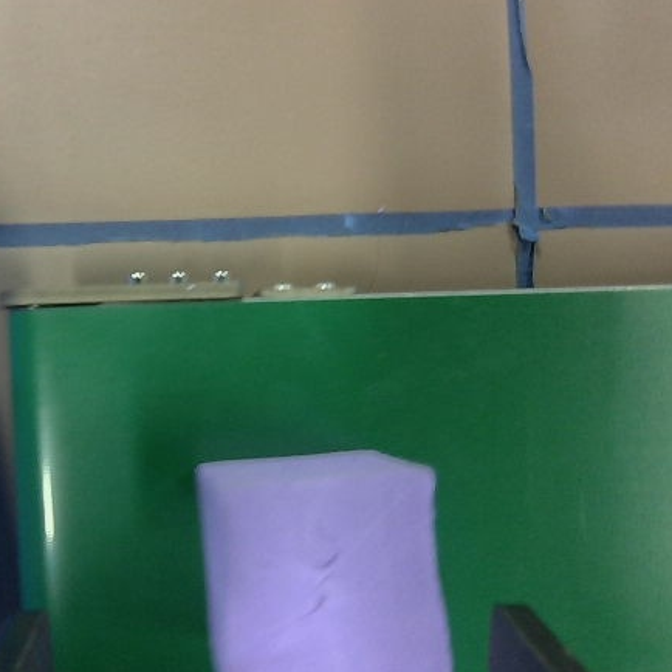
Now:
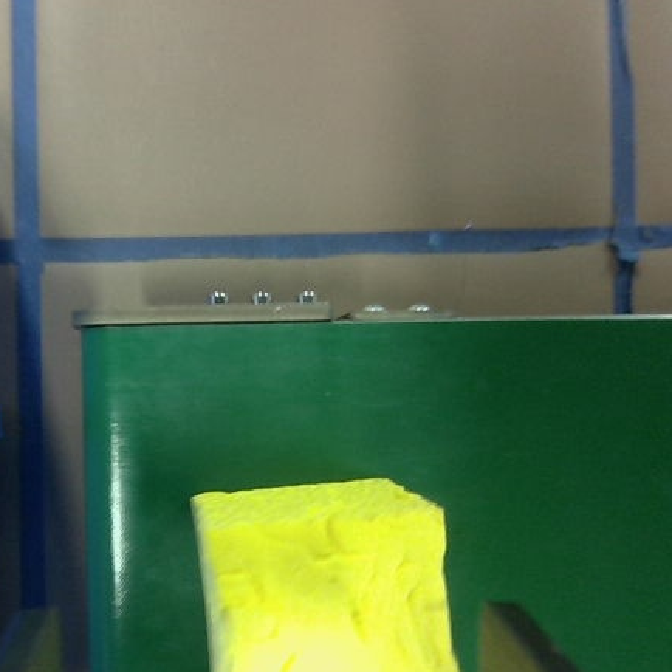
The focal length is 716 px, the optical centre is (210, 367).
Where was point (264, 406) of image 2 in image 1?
[182, 379]
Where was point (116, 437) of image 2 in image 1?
[44, 412]
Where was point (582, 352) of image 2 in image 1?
[474, 323]
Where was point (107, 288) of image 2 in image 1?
[39, 271]
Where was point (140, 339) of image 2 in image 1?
[63, 318]
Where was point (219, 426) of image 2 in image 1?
[140, 398]
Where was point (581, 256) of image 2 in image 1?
[486, 236]
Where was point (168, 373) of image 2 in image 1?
[91, 350]
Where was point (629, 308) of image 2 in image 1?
[531, 284]
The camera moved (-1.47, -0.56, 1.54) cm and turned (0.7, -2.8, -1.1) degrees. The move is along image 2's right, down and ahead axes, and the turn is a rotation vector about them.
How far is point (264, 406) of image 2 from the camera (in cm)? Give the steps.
Match in image 1: (182, 379)
Lens distortion: small
Corrected for the turn = (182, 379) rotated by (-0.7, 2.8, 1.1) degrees = (217, 388)
Disparity in x = 217 - 264 = -47 px
Pixels from centre = 217 - 210 = 7 px
Depth = (focal length * move right - pixels from centre * move ahead) / disparity = (716 * (-1.47) - 7 * 1.54) / (-47) = (-1052.52 - 10.78) / (-47) = -1063.3 / (-47) = 22.6 cm
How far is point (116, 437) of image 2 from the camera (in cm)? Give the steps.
Match in image 1: (44, 412)
Lens distortion: small
Corrected for the turn = (44, 412) rotated by (-0.7, 2.8, 1.1) degrees = (79, 417)
Disparity in x = 79 - 116 = -37 px
Pixels from centre = 79 - 210 = -131 px
Depth = (focal length * move right - pixels from centre * move ahead) / disparity = (716 * (-1.47) - (-131) * 1.54) / (-37) = (-1052.52 - (-201.74)) / (-37) = -850.78 / (-37) = 23.0 cm
